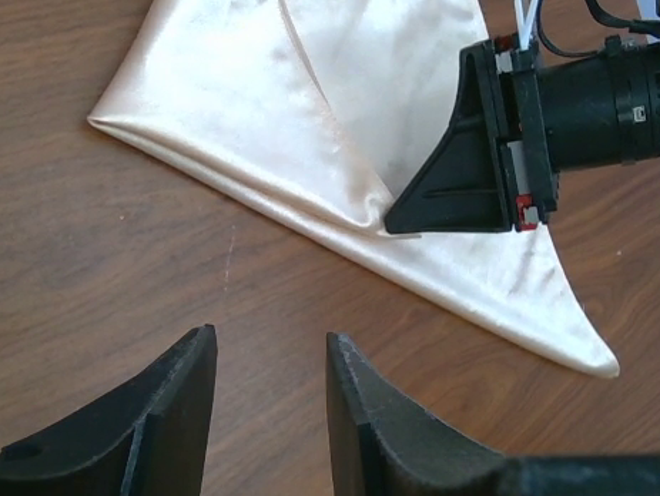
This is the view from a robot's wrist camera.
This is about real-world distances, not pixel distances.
Query: How far is the spot at pixel (523,321) away from the spot at pixel (312,345)? Roughly is fine. Write numbers in words.
Result: nineteen centimetres
Query: Please verify whether the lens is less than 60 centimetres from the spot at pixel (523,321). Reply YES or NO.
Result: YES
Query: what is distance of the spot at pixel (314,66) to the camera
Roughly is fine. Write numbers in words.
Result: thirty-seven centimetres
